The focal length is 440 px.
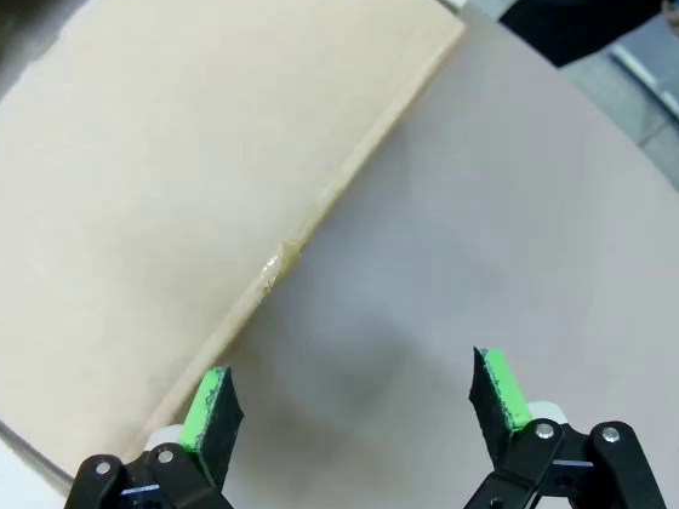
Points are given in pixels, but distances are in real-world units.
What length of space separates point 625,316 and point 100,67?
0.344m

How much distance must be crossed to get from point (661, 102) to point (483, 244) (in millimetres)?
1747

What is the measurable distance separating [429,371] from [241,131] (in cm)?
17.7

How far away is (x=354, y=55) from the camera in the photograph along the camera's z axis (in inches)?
5.92

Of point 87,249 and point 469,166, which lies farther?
point 469,166

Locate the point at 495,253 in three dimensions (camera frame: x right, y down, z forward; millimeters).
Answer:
(97, -1, 265)

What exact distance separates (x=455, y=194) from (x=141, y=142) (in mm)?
191

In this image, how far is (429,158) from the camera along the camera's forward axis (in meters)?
0.268

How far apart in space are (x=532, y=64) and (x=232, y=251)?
0.903 ft

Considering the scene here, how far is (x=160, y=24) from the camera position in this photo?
0.442ft

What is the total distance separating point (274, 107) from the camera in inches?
5.65

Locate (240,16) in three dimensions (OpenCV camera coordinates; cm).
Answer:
(-3.5, -8.6, 14.2)

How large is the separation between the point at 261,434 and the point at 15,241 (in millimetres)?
168

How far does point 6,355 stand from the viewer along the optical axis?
0.119 meters

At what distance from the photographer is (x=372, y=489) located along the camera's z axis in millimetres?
237

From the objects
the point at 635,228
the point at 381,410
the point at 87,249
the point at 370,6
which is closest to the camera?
the point at 87,249

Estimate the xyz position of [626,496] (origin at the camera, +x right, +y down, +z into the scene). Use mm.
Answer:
(61, 50, 69)

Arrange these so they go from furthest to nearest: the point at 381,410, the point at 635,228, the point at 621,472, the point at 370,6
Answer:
the point at 635,228
the point at 381,410
the point at 370,6
the point at 621,472

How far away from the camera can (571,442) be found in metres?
0.093

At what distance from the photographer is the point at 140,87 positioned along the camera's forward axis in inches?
5.24

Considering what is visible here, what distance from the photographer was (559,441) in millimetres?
89

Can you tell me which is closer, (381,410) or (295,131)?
(295,131)

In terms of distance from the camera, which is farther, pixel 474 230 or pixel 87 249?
pixel 474 230
